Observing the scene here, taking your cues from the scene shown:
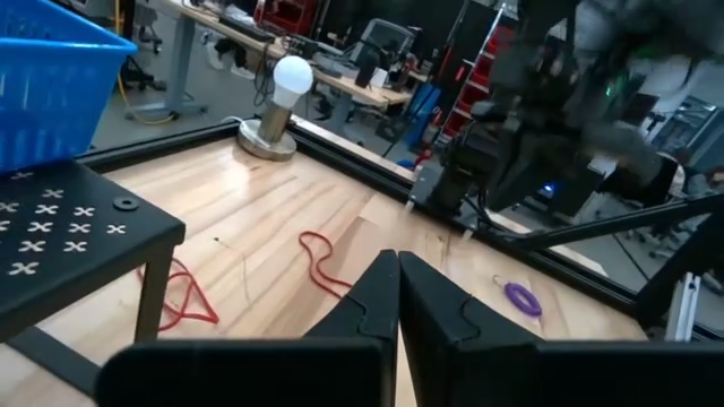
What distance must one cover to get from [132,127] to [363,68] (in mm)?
1470

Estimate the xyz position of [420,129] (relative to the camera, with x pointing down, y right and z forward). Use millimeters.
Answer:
(-754, 537, 3564)

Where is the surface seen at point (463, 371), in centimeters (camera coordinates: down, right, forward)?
(2.4, 1.4, 5.3)

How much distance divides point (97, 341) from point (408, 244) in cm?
36.6

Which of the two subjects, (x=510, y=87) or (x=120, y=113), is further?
(x=120, y=113)

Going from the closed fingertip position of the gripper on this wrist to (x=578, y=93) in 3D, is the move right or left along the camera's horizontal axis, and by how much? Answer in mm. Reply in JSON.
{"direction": "right", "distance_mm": 165}

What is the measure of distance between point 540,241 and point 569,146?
0.337 metres

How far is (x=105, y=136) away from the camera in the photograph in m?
2.029

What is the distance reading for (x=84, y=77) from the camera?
0.144 meters

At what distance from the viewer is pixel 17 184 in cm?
14.2

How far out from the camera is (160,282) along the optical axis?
0.170 metres

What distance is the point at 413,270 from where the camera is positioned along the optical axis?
89 mm

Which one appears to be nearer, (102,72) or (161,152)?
(102,72)

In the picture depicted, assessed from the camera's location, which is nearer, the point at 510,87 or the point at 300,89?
the point at 510,87

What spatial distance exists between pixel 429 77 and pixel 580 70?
3.534 m

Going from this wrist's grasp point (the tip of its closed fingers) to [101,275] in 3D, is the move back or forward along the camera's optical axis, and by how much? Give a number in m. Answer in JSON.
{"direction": "forward", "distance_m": 0.019}

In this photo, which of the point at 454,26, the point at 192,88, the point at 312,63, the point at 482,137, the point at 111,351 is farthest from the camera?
the point at 454,26

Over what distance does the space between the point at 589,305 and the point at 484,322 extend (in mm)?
619

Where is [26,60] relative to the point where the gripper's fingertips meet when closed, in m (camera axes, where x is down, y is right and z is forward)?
(-0.068, -0.123, 0.012)

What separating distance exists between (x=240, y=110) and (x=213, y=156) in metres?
2.767

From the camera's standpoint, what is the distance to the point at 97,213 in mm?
147

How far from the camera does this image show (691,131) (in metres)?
3.406

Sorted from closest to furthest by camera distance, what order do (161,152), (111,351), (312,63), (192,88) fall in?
1. (111,351)
2. (161,152)
3. (312,63)
4. (192,88)

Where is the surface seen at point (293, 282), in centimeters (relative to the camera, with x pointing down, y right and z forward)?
(7.4, -7.0, 35.9)

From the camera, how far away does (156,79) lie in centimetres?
282.2

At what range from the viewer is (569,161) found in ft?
1.009

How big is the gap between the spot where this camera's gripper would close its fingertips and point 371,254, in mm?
349
